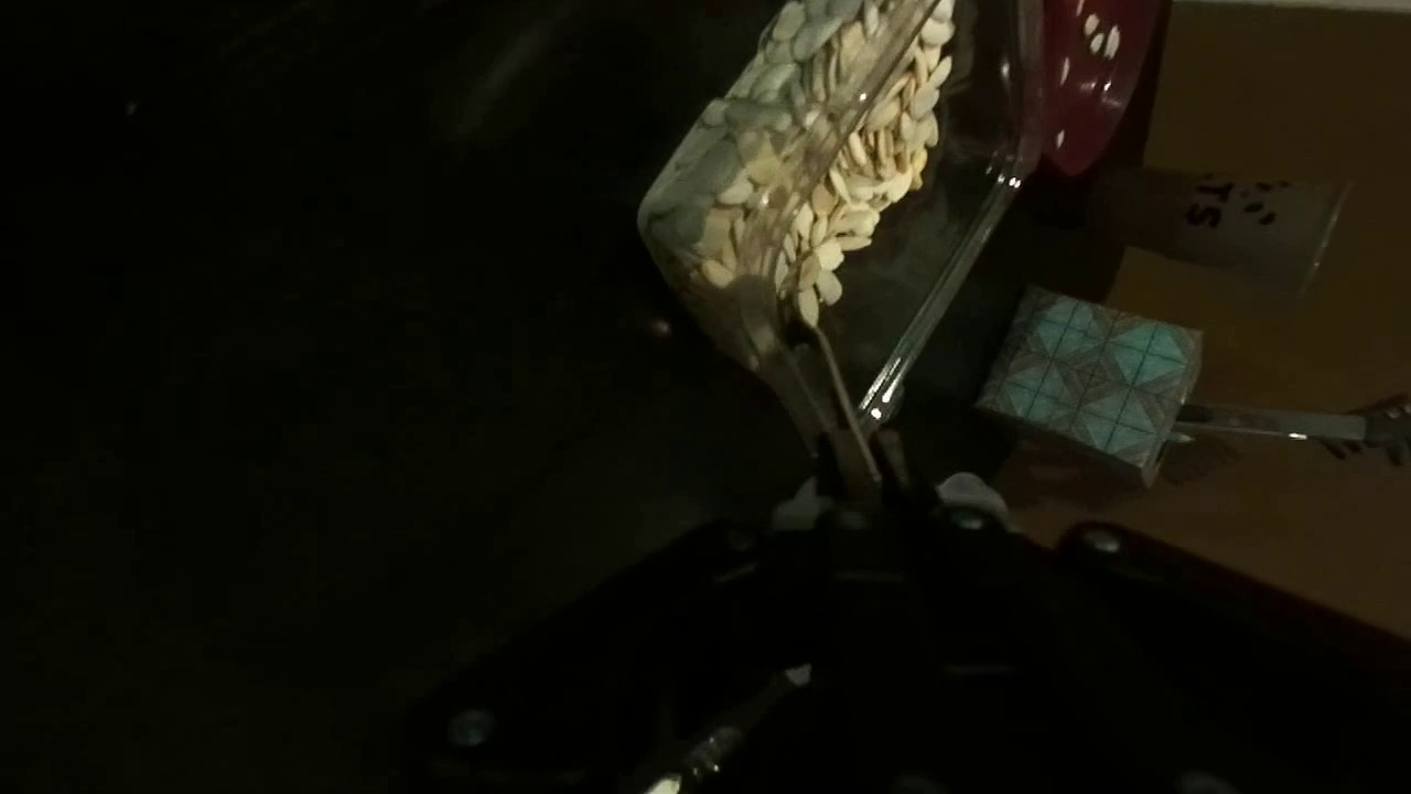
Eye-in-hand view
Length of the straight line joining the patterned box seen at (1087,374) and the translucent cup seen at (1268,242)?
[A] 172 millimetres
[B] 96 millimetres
A
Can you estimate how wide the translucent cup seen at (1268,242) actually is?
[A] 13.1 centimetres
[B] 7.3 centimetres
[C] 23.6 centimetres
B
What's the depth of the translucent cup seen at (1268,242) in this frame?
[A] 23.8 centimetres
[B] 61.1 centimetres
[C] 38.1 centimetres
B
